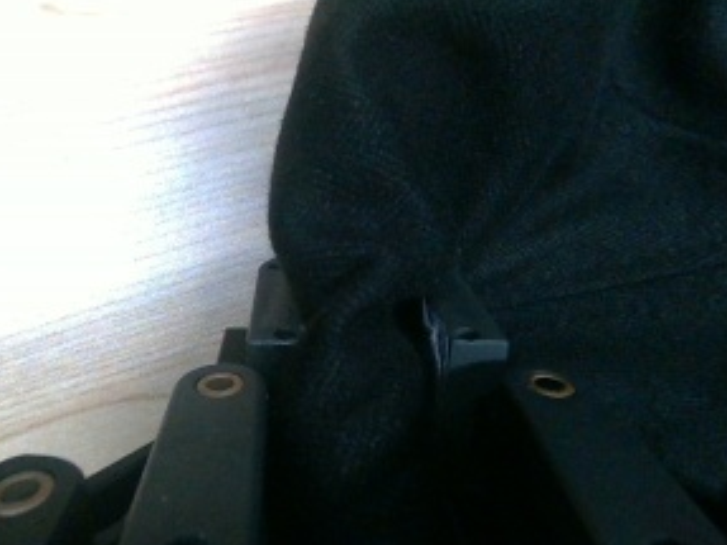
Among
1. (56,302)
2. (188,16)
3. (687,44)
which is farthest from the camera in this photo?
(687,44)

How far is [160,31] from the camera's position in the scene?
13.7cm

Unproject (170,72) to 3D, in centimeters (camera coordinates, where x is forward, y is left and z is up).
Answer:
(13.6, 4.9, 5.1)

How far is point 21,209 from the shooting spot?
0.395 ft

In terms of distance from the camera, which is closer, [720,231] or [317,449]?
[317,449]

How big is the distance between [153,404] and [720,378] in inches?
5.19

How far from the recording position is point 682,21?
0.165 metres

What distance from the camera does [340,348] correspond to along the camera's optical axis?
0.078 metres

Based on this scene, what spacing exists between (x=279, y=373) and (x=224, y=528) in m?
0.032

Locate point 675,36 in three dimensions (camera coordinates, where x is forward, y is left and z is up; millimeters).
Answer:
(167, -87, 67)

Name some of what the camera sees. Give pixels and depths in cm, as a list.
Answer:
- black cap [576,168]: 14.2 cm

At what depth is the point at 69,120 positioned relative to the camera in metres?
0.127

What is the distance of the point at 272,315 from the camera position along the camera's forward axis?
0.285 ft

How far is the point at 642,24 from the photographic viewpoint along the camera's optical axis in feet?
0.557

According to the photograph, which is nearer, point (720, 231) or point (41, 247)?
point (41, 247)

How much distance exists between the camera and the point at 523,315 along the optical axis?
0.419 feet

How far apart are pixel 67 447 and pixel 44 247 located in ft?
0.150
